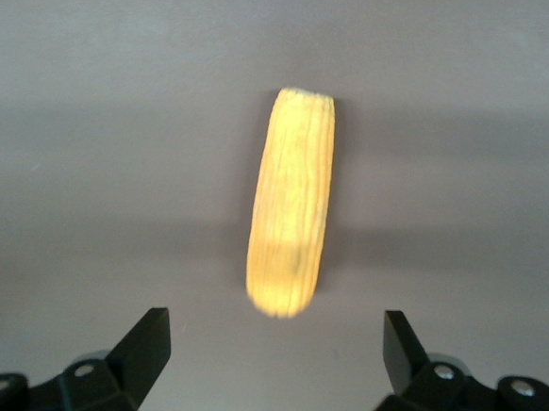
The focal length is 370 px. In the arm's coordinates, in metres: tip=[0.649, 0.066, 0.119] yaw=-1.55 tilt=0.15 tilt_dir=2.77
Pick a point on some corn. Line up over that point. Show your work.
Corn: pixel (292, 213)
Spot straight below the gripper: (292, 250)
Offset right in the image ~ 0.001 m
Offset up in the image ~ 0.025 m
Image right, in the arm's axes = (cos(yaw), sin(yaw)) = (cos(-1.55), sin(-1.55)) = (0.021, -1.000)
Image up, in the arm's axes = (-sin(yaw), cos(yaw)) = (1.000, 0.021)
Move = offset right * image right + offset up * image up = 0.001 * (0.021, -1.000) + 0.025 * (1.000, 0.021) = (0.025, 0.000) m
Goal = tip + move = (0.649, 0.066) + (0.025, 0.000) = (0.674, 0.066) m
Distance to move = sqrt(0.025**2 + 0.000**2) = 0.025 m
Lined up before the move (within 0.02 m)? 0.025 >= 0.02, so no
